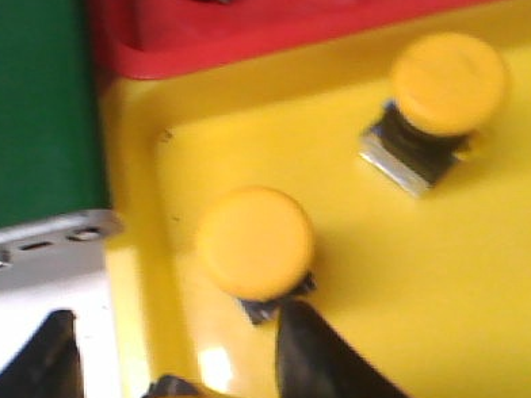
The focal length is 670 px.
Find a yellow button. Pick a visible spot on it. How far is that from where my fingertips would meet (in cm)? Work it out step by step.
Where the fingertips would meet: pixel (188, 358), depth: about 11.7 cm
Yellow button: pixel (451, 79), depth: about 22.5 cm
Forward = object depth - fingertip depth = 22.5 - 11.7 = 10.8 cm
Right of the fingertips: about 9.1 cm
Down from the fingertips: about -6.4 cm
Total distance = sqrt(forward^2 + right^2 + down^2) = sqrt(10.8^2 + 9.1^2 + (-6.4)^2) = 15.5 cm
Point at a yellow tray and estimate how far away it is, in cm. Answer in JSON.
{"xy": [469, 289], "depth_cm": 27.2}
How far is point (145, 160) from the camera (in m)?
0.301
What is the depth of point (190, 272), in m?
0.291
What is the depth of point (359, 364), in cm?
9.0
